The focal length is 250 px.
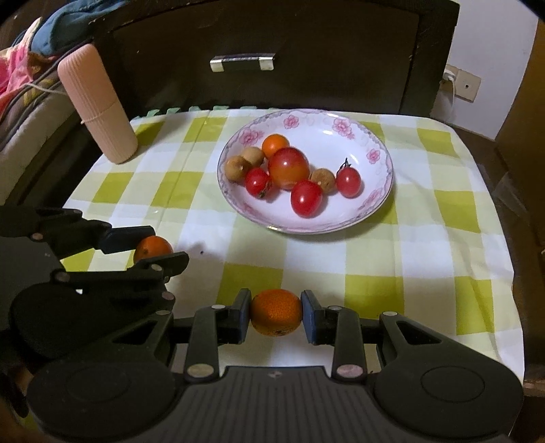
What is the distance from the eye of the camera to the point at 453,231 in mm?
224

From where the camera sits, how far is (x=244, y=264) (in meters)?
0.237

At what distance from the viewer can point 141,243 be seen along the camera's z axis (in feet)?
0.579

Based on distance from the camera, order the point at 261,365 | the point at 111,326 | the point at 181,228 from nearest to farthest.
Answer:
the point at 111,326 < the point at 261,365 < the point at 181,228

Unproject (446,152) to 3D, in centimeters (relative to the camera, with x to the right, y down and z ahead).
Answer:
(23.3, -11.5, 27.2)

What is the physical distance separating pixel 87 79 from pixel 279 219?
0.954ft

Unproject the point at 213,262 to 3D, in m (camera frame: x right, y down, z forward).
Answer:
(-0.059, 0.024, 0.240)

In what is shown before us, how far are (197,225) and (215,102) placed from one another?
230mm

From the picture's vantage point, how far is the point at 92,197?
0.295m

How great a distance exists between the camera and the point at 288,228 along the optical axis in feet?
0.704

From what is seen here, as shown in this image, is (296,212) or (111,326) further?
(296,212)

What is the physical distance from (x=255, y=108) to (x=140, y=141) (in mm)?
191

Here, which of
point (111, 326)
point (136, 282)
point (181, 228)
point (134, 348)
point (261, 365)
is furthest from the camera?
point (181, 228)

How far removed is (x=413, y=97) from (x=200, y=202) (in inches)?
12.61

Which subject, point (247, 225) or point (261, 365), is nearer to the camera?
point (261, 365)

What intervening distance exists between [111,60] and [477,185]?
1.957 ft

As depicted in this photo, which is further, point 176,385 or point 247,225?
point 247,225

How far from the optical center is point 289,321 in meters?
0.126

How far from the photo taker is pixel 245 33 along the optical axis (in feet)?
0.837

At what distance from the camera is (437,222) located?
0.761ft

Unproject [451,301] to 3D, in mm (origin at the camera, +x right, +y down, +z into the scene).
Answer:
(167, 60, 192)

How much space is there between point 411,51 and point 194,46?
29.7 cm

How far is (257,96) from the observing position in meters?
0.344
